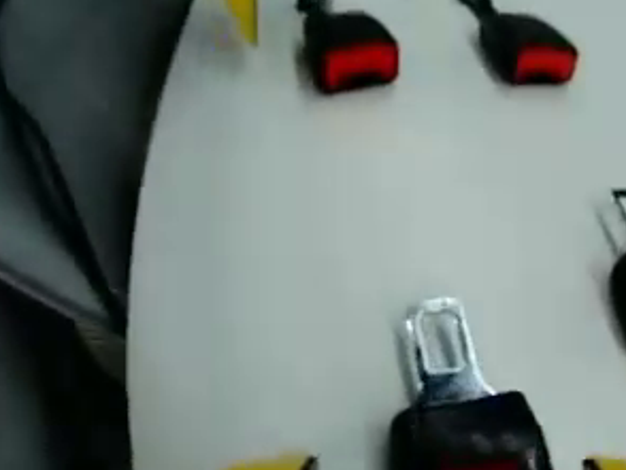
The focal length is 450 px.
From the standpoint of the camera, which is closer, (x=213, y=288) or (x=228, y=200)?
(x=213, y=288)

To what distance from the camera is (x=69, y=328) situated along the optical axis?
186 mm

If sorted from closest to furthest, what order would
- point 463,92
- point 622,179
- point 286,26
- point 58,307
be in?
point 58,307 < point 622,179 < point 463,92 < point 286,26

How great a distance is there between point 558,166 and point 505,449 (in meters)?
0.169

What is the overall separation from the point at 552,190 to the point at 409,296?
102 mm

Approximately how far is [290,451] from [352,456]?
2.3 centimetres

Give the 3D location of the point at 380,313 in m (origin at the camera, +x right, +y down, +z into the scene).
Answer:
(0.027, 0.032, 0.180)

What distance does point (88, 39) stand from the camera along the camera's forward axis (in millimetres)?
260

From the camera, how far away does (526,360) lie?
16.0 cm

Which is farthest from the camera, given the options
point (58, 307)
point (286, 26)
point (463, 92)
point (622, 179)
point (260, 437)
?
point (286, 26)

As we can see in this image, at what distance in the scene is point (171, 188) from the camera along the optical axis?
0.235 metres

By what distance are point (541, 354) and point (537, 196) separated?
88 millimetres

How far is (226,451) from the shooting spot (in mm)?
153

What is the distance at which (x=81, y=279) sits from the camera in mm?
195

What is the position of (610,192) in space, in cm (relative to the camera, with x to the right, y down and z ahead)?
(16.0, -2.6, 20.7)

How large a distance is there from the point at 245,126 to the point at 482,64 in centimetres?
16.5

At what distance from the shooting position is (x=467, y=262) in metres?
0.190

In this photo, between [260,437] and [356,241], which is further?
[356,241]

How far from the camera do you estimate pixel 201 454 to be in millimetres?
153

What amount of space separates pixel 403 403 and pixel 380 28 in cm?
21.6

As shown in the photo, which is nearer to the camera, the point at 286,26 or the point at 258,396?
the point at 258,396

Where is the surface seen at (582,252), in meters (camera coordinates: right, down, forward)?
(0.127, 0.007, 0.187)

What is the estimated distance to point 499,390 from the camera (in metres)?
0.155
